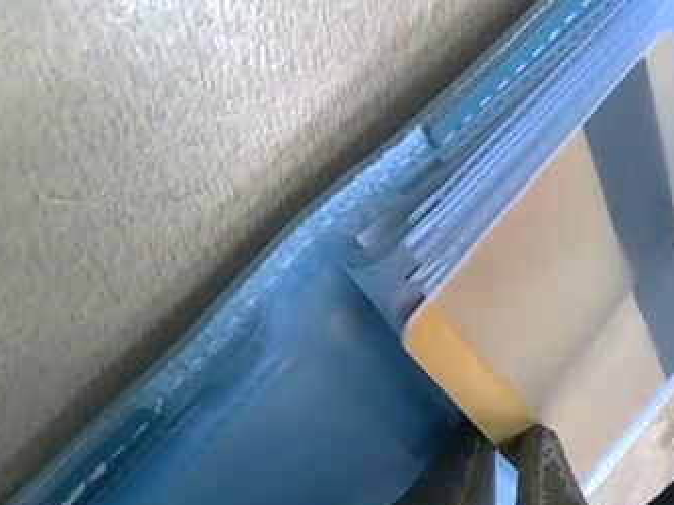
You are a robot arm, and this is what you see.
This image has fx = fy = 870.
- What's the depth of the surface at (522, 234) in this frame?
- About 12 cm
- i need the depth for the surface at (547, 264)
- About 12 cm
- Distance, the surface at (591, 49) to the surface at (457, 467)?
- About 6 cm
